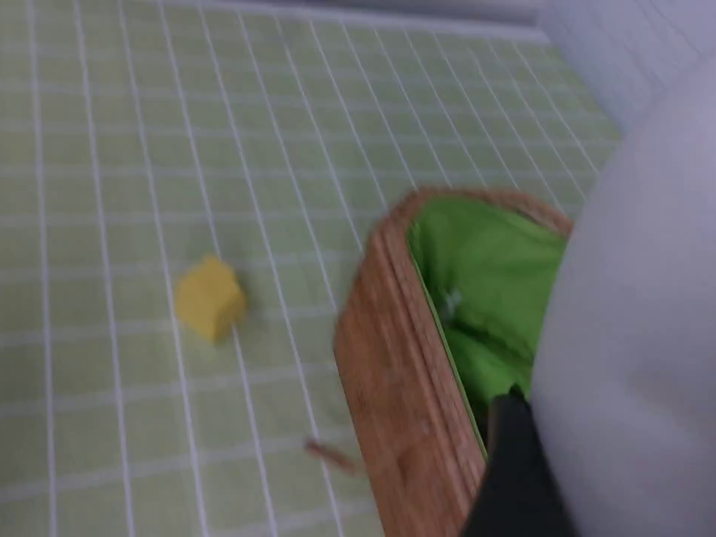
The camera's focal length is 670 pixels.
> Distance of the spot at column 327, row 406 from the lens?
The spot at column 327, row 406 sits about 50.8 cm away.
